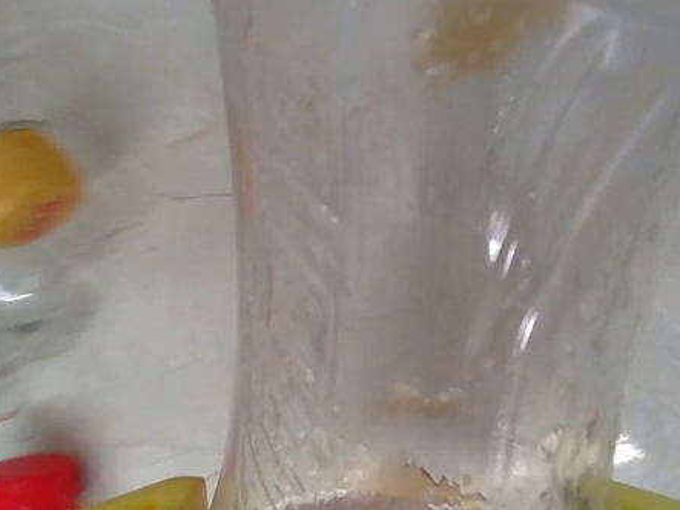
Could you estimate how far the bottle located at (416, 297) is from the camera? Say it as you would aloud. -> One hundred fifty-four millimetres.
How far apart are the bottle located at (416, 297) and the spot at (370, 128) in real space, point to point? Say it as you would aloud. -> Forty-five millimetres.
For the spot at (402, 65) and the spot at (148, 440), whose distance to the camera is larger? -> The spot at (148, 440).
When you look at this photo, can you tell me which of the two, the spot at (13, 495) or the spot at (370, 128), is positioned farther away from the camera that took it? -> The spot at (13, 495).
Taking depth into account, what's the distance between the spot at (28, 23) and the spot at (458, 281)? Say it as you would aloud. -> One hundred fifty-five millimetres.
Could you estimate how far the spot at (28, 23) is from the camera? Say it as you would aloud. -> One hundred ninety-six millimetres.
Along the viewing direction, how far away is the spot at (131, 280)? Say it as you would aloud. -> One hundred ninety-seven millimetres.
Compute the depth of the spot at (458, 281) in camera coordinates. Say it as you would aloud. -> One hundred fifty-five millimetres.
